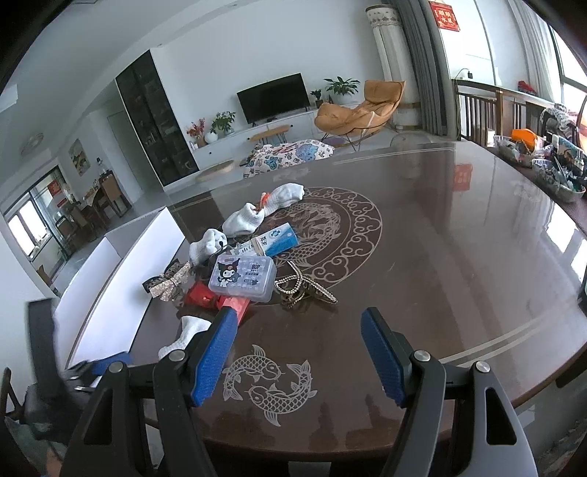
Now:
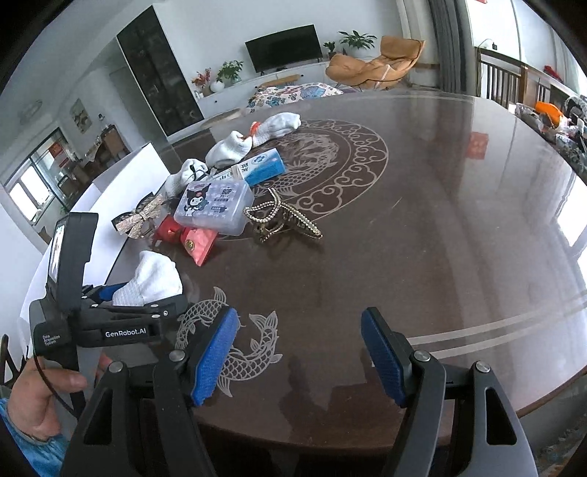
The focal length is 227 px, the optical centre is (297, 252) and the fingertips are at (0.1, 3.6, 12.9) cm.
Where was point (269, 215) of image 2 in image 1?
[295, 287]
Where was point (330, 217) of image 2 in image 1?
[341, 284]
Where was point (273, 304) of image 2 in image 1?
[303, 354]
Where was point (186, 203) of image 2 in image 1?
[219, 274]
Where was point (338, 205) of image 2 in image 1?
[346, 274]
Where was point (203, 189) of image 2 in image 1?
[233, 263]
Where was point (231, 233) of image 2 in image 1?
[261, 300]
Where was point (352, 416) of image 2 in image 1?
[373, 426]
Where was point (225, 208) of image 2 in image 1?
[256, 281]
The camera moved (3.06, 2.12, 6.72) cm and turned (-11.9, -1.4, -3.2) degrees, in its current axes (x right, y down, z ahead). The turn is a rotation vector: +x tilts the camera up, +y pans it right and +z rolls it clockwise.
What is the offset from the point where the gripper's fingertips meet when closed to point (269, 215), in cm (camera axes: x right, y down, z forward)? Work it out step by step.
In image 1: (295, 287)
Lens distortion: small
With the camera's turn undone = (295, 287) rotated by (11.9, 1.4, 3.2) degrees = (300, 240)
Disparity in x = 300 − 269 = 31 px
Pixels from centre = 300 − 297 = 3 px
Depth = (focal length × move right − pixels from centre × move ahead) ÷ disparity = (227 × 3.06 − 3 × 6.72) ÷ 31 = (694.62 − 20.16) ÷ 31 = 674.46 ÷ 31 = 21.8 cm
Right of the camera = (x − centre x) × depth ÷ focal length = (269 − 297) × 21.8 ÷ 227 = -2.7 cm
Down from the camera = (y − centre y) × depth ÷ focal length = (215 − 252) × 21.8 ÷ 227 = -3.6 cm
Offset = (right, down, depth) − fingertips = (-2.7, -3.6, 21.8) − (0.1, 3.6, 12.9) = (-2.8, -7.2, 8.9) cm
Is that point where the fingertips would close? no
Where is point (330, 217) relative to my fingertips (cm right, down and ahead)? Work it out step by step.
In image 1: (341, 284)
Lens distortion: too large to triangulate
Depth by eye ≈ 23.9 cm
Right of the camera = (x − centre x) × depth ÷ focal length = (330 − 297) × 23.9 ÷ 227 = 3.5 cm
Down from the camera = (y − centre y) × depth ÷ focal length = (217 − 252) × 23.9 ÷ 227 = -3.7 cm
Offset = (right, down, depth) − fingertips = (3.5, -3.7, 23.9) − (0.1, 3.6, 12.9) = (3.4, -7.3, 11.0) cm
Is that point where the fingertips would close? no
